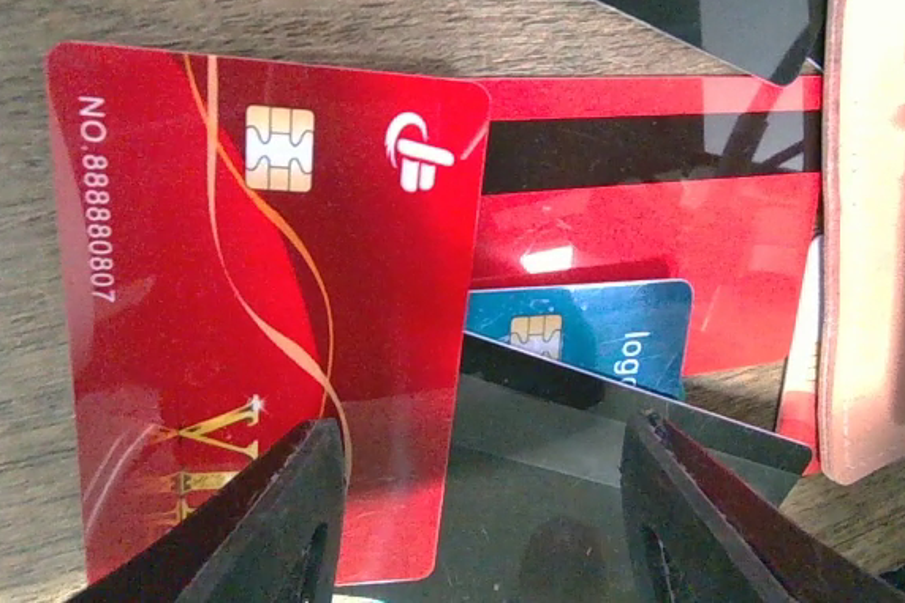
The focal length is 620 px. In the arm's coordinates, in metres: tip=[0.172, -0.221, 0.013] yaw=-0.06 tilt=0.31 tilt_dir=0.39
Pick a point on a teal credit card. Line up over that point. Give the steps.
Teal credit card: at (619, 329)
Going straight down, the gripper lands at: (477, 442)
Error right in the image ≈ 0.027 m
Error up in the image ≈ 0.014 m
Image right, in the arm's axes = (cos(yaw), sin(yaw)) = (cos(-0.06), sin(-0.06)) = (0.998, -0.060)
Image up, in the arm's axes = (-sin(yaw), cos(yaw)) = (0.060, 0.998)
Move = error right × image right + error up × image up = 0.027 × (0.998, -0.060) + 0.014 × (0.060, 0.998) = (0.028, 0.012) m
Goal = tip + move = (0.172, -0.221) + (0.028, 0.012) = (0.200, -0.209) m
Distance to move = √(0.028² + 0.012²) = 0.030 m
Lined up before the move (within 0.02 m)? 0.030 ≥ 0.02, so no
